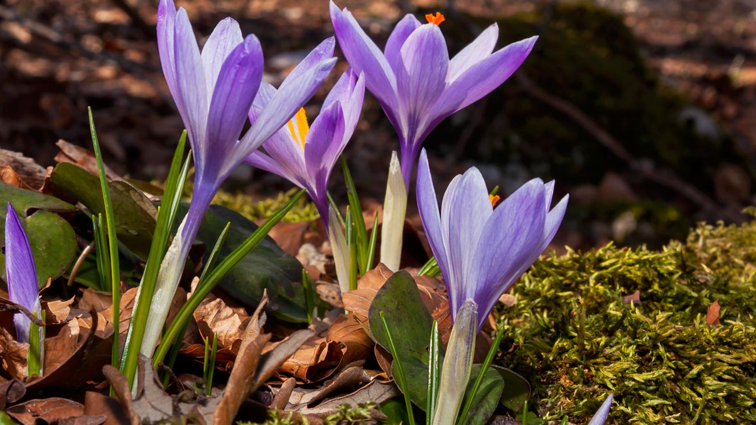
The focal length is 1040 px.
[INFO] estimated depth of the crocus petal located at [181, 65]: 27 centimetres
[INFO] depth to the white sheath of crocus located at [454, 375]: 29 centimetres
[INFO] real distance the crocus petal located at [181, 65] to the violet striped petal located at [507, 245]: 10 centimetres
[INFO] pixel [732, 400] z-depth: 36 centimetres
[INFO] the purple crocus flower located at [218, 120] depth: 28 centimetres
